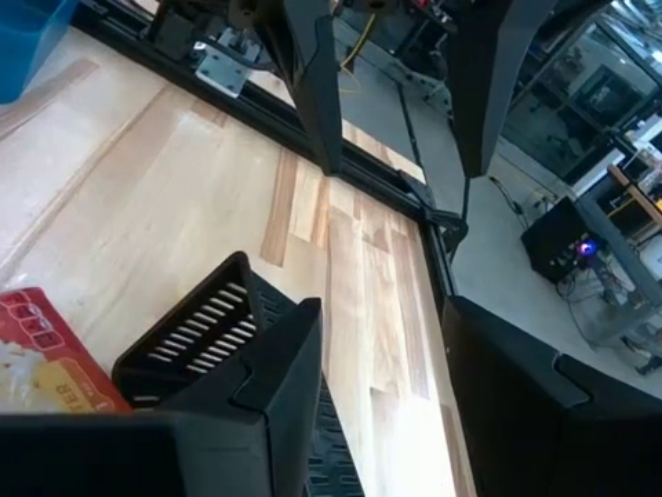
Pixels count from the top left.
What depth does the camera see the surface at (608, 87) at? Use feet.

13.1

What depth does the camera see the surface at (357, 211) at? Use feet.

1.7

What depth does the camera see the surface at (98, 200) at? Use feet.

1.1

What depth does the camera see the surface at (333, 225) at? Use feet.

1.6

